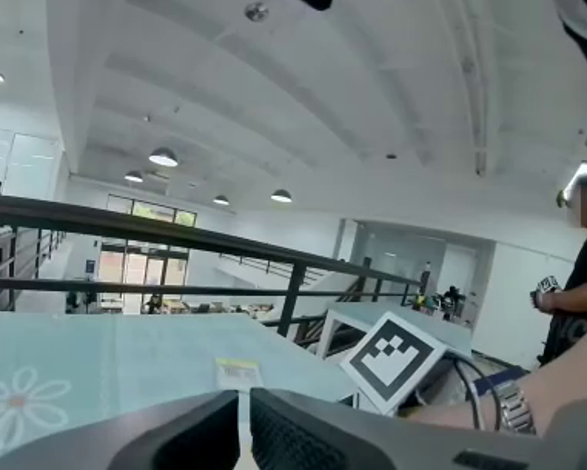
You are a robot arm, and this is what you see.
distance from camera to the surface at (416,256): 586.4cm.
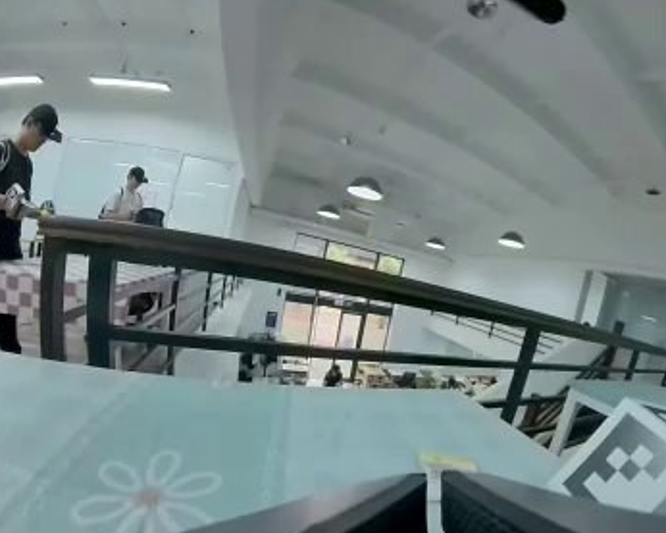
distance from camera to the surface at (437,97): 360.9cm.
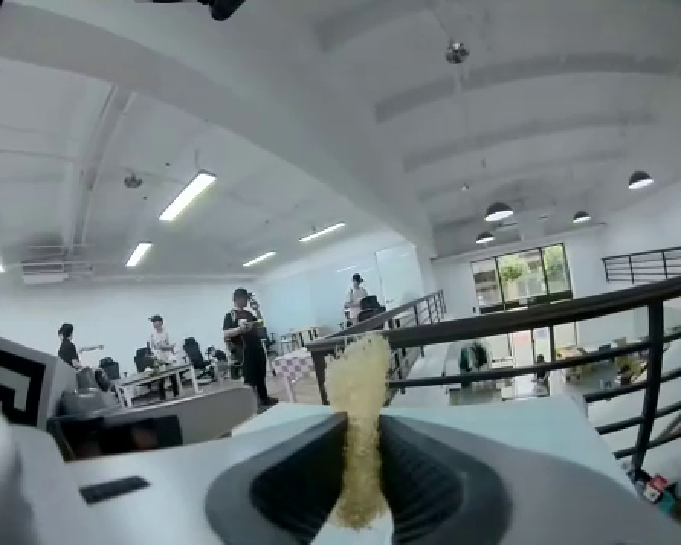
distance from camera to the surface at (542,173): 405.6cm.
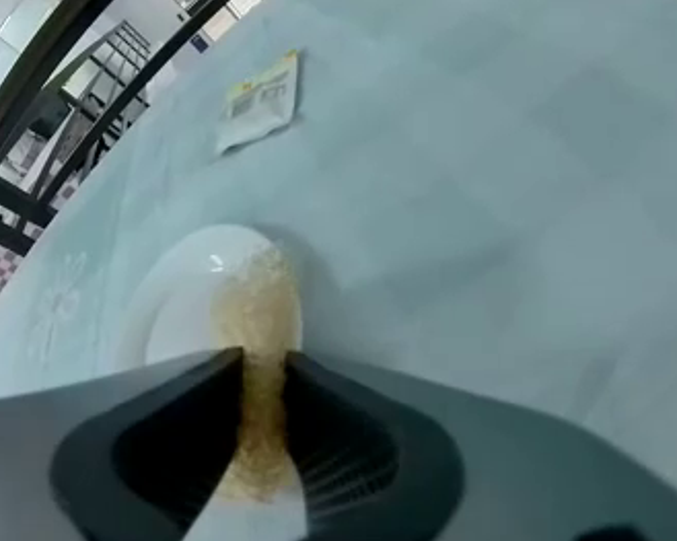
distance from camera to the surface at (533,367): 10.6cm.
